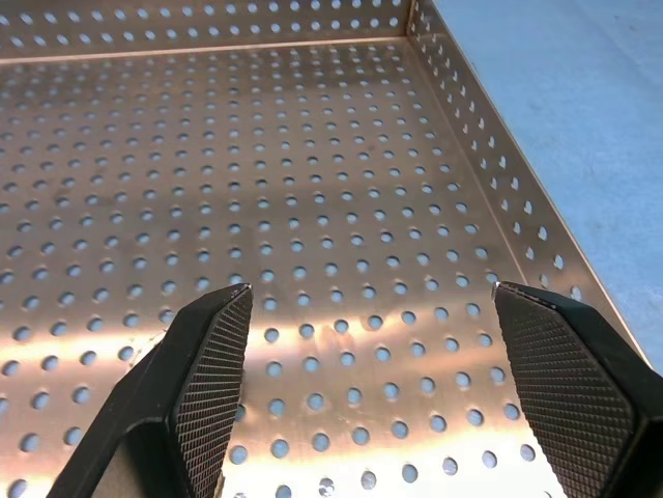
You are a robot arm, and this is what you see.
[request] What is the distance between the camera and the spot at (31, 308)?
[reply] 20.1 centimeters
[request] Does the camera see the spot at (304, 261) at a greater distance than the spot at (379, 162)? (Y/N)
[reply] N
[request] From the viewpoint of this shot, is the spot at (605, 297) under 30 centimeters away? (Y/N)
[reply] Y
